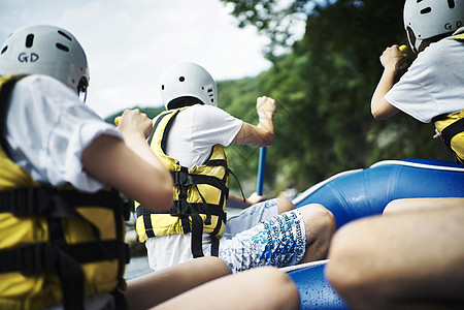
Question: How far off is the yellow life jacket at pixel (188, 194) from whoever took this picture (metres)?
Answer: 2.337 m

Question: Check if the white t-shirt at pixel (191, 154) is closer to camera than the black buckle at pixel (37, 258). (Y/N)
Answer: N

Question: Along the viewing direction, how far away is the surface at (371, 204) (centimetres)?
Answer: 288.8 cm

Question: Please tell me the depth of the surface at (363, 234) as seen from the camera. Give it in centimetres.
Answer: 144.8 cm

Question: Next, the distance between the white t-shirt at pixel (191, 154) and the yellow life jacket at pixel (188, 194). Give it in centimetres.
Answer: 16.3 cm

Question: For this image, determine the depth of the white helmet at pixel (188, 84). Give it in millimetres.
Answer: 2657 mm

